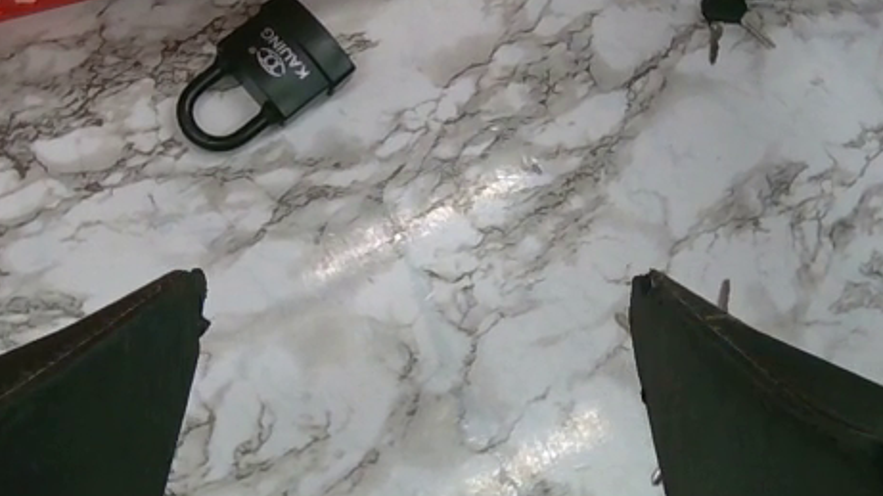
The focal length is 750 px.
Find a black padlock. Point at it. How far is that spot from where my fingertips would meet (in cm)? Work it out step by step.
Where the fingertips would meet: pixel (415, 291), depth ≈ 14.9 cm
Black padlock: pixel (282, 54), depth ≈ 38.0 cm
Forward = object depth − fingertip depth = 38.0 − 14.9 = 23.1 cm
Right of the fingertips ≈ -7.7 cm
Down from the fingertips ≈ -9.1 cm
Total distance = √(forward² + right² + down²) = √(23.1² + (-7.7)² + (-9.1)²) = 26.0 cm
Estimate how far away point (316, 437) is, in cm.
36.6
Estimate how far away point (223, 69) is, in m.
0.38
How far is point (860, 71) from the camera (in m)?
0.56
